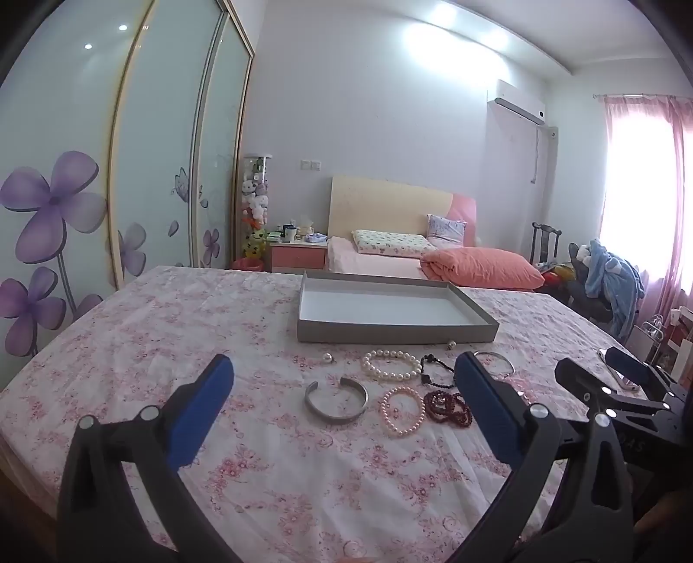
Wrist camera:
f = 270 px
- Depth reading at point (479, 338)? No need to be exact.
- Looks like 0.39 m.
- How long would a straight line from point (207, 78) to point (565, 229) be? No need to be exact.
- 3.61 m or so.
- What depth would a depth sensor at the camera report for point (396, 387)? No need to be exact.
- 0.29 m.
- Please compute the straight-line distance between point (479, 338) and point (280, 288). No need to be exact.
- About 0.39 m.
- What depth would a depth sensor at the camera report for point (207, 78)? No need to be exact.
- Close to 1.11 m.
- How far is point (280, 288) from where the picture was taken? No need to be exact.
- Point (280, 288) sits about 0.53 m away.
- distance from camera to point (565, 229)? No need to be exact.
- Its depth is about 2.22 m.
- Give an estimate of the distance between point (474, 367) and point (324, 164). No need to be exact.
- That's roughly 2.43 m.
